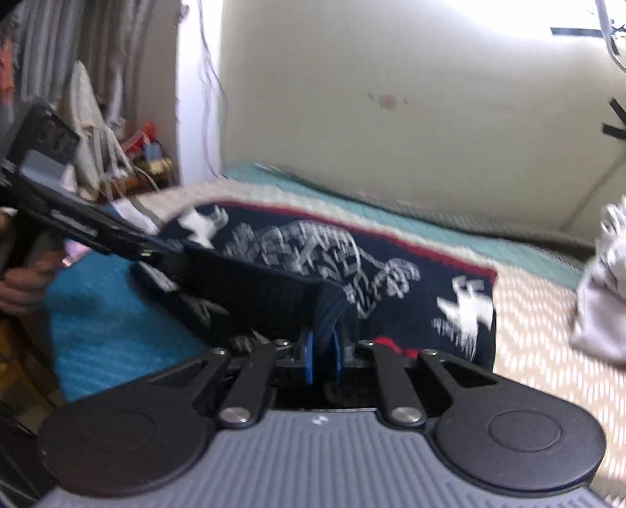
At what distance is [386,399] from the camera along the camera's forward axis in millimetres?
62

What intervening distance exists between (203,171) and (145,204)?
439mm

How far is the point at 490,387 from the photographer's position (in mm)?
61

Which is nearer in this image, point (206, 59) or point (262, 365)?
point (262, 365)

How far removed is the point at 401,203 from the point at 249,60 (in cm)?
60.4

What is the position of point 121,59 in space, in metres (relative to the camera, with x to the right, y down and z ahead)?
(-0.849, -0.866, 0.797)

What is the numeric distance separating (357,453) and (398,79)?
59.8 cm

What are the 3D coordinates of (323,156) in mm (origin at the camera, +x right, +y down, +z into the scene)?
(4, -247, 656)

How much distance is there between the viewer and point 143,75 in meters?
0.834

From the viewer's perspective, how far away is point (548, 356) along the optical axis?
0.544 feet

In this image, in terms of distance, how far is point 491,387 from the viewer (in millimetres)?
61

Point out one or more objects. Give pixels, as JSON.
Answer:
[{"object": "teal cover", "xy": [109, 321]}, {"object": "sweater", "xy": [313, 253]}]

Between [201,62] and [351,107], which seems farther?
[201,62]

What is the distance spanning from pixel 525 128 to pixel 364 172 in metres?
0.347

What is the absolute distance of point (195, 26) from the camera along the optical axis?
0.634 metres

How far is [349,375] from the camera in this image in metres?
0.094

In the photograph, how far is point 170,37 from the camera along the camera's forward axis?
0.672 meters

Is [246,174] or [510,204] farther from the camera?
[246,174]
